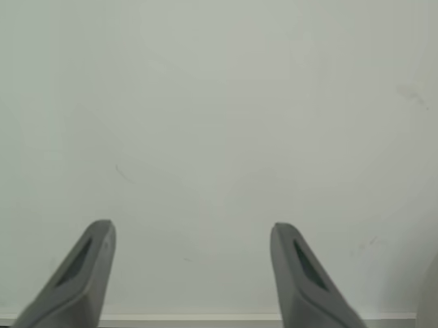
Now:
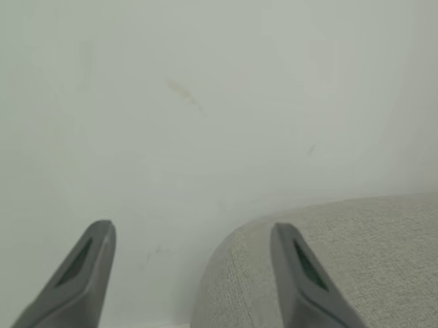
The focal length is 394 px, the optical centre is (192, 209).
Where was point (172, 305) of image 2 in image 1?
[384, 294]
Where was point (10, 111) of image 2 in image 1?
[257, 125]
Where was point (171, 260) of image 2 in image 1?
[387, 251]
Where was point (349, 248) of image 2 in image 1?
out of view
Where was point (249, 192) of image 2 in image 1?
out of view
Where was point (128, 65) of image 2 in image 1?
[359, 77]
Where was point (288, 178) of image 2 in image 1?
out of view
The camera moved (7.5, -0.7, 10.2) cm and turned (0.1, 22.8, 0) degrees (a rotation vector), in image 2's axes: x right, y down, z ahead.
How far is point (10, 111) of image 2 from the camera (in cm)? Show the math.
Match in image 1: (257, 125)
Lens distortion: small
With the camera's turn undone = (257, 125) rotated by (-0.1, -22.8, 0) degrees = (98, 125)
Parallax in x = 98 - 10 = 88 px
Pixels from centre = 98 - 192 = -94 px
Depth = (focal length * move right - pixels from centre * move ahead) / parallax = (394 * 7.5 - (-94) * 10.2) / 88 = (2955 - (-958.8)) / 88 = 3913.8 / 88 = 44.5 cm
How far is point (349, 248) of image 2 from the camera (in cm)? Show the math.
Match in image 1: out of view, so can't triangulate
Depth: about 31.4 cm
